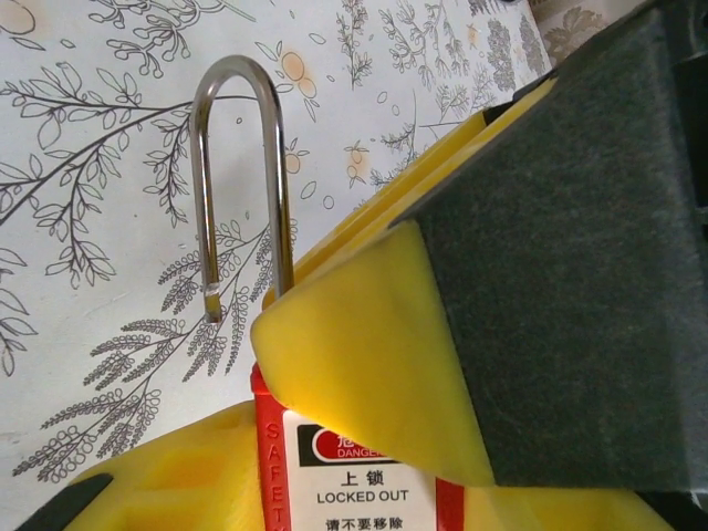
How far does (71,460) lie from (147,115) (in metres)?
0.10

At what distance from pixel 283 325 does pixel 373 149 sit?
0.16 metres

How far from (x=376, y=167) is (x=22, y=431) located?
0.16 metres

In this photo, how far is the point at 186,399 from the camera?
0.414 feet

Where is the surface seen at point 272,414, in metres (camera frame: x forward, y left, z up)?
(0.075, 0.015, -0.026)

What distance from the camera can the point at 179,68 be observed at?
0.14m

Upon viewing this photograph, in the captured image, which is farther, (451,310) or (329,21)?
(329,21)

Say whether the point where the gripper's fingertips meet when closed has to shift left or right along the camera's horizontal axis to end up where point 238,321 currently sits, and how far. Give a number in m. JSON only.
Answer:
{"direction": "left", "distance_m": 0.041}

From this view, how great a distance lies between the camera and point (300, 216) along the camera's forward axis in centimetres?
16.9

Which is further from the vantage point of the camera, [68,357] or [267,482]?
[68,357]

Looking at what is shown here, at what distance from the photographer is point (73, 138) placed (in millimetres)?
113

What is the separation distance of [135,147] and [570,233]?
122 millimetres

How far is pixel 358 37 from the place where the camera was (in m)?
0.21

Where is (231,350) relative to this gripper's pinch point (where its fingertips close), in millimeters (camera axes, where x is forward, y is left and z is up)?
(46, 43, 7)

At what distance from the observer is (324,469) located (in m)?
0.08

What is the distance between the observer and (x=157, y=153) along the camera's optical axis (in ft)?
0.42

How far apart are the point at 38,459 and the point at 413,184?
0.347 ft

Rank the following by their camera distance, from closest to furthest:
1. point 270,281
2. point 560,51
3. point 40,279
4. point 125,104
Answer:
point 40,279
point 125,104
point 270,281
point 560,51

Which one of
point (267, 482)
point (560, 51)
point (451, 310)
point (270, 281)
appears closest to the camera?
point (451, 310)

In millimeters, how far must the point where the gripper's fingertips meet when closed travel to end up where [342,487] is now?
17

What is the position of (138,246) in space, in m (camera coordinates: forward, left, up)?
(0.122, 0.062, 0.006)

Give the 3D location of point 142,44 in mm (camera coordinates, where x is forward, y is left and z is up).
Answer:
(130, 66, 68)

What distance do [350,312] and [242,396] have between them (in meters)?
0.10

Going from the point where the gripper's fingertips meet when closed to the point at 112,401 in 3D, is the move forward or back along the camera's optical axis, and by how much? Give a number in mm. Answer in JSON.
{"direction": "forward", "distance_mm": 18}

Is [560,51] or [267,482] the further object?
[560,51]

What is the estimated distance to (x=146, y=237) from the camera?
0.12 metres

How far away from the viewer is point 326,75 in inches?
7.50
